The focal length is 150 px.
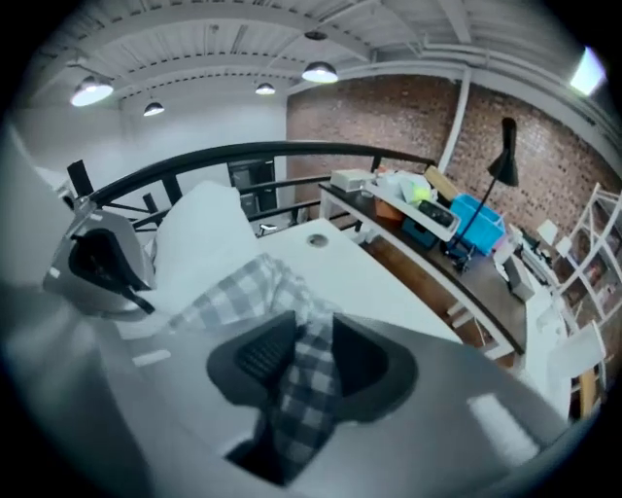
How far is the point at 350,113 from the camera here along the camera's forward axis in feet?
8.73

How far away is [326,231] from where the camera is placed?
46.7 cm

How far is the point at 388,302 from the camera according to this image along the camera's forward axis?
28.9cm

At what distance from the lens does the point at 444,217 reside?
15.83 inches

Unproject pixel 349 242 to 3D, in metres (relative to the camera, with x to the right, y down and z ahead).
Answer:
(0.110, 0.000, 0.435)

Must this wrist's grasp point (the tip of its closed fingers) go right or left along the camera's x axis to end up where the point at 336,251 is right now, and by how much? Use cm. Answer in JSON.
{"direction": "right", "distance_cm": 7.3}

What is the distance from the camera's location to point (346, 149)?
85.9 cm

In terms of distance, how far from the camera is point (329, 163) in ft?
12.53

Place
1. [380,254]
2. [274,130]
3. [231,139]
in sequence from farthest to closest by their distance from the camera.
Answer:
[274,130], [231,139], [380,254]

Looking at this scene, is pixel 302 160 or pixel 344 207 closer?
pixel 344 207

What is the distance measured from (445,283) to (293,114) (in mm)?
6431

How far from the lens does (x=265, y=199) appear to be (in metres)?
6.30

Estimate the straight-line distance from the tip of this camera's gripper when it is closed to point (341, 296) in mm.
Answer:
213

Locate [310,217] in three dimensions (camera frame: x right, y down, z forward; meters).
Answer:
(-0.092, -0.986, 5.638)

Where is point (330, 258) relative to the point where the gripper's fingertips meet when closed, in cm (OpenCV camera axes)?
(5.4, -1.2, 27.4)

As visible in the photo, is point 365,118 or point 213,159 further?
point 365,118

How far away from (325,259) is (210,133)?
239.14 inches

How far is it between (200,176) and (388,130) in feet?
18.44

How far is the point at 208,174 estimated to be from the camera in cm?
422.0

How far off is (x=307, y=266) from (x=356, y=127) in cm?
366.1

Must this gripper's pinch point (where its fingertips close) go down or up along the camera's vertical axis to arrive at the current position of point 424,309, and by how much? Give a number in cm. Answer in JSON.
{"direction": "down", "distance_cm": 10.1}

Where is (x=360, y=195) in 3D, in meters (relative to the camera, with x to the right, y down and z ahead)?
(0.251, -0.249, 0.743)

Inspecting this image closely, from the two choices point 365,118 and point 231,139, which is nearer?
point 365,118

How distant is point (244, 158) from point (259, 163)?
20.058 ft

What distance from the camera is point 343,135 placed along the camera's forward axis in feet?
10.10

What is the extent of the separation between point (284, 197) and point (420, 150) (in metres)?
5.62

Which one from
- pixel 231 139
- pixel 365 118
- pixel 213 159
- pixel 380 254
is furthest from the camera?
pixel 231 139
